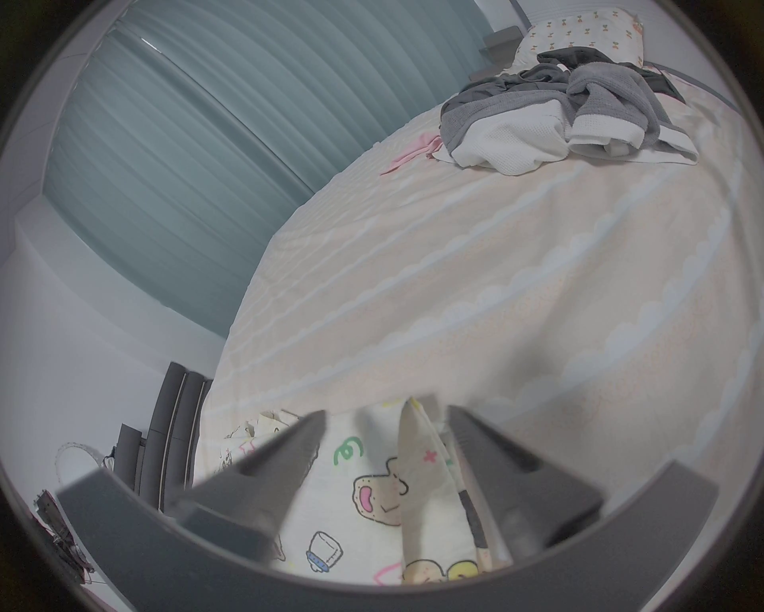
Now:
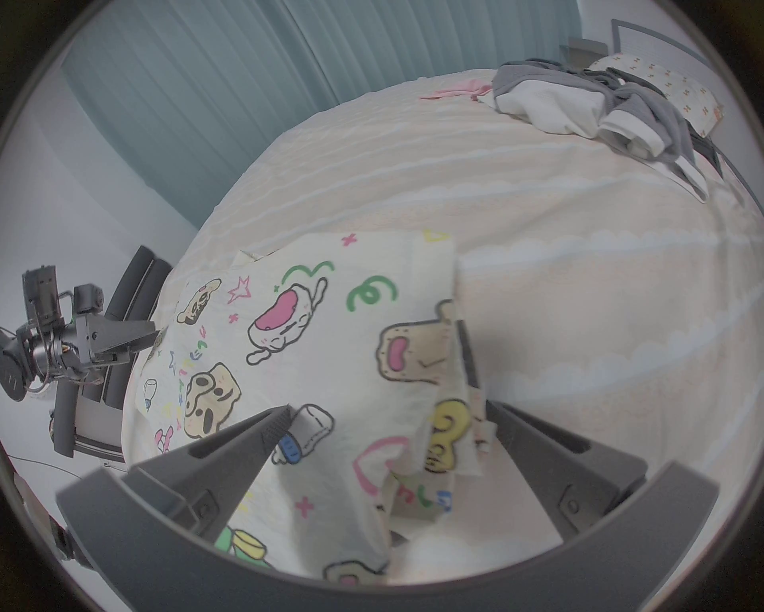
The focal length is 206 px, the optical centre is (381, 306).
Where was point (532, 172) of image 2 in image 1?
[521, 255]
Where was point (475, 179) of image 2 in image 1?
[462, 291]
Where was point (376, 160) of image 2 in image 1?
[358, 279]
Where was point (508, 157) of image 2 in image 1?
[489, 239]
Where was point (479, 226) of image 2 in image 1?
[479, 368]
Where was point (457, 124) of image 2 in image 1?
[423, 203]
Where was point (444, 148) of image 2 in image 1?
[419, 247]
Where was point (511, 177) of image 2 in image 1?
[499, 275]
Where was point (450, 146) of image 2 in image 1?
[425, 241]
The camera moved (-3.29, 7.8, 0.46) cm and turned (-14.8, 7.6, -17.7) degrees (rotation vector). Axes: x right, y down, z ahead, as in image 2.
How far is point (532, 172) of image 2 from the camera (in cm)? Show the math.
In image 1: (521, 255)
Lens distortion: too large to triangulate
Depth by eye ≈ 14.1 cm
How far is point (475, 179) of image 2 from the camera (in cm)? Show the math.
In image 1: (462, 291)
Lens distortion: too large to triangulate
Depth by eye ≈ 15.8 cm
